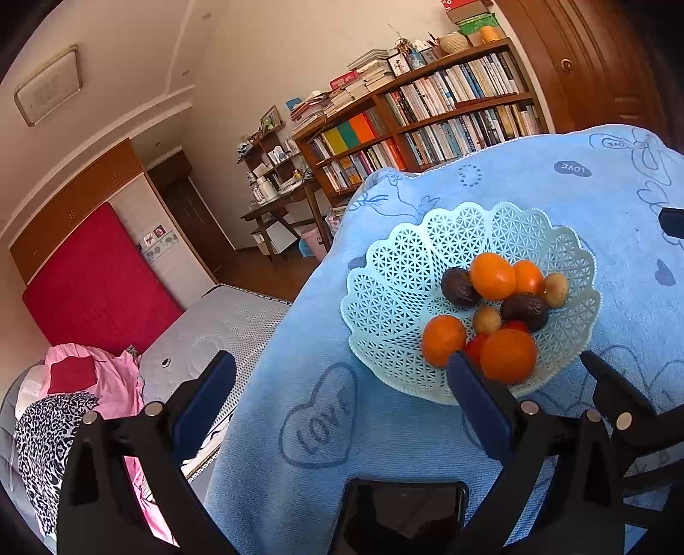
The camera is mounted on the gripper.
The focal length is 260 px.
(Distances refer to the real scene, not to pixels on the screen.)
d(the point at column 182, row 155, the point at column 410, row 500)	5.72 m
Distance (the point at column 175, row 91, the point at column 121, row 262)	2.33 m
the point at column 512, row 341 / the point at column 301, row 203 distance	2.84 m
closer one (the point at column 182, row 155, the point at column 140, row 330)	The point at column 140, row 330
depth to the point at column 121, row 262	2.25 m
the point at column 410, row 500 camera distance	0.11 m
distance camera to the point at column 301, row 203	2.78 m
the point at column 175, row 91 depth (from camera)	2.29 m
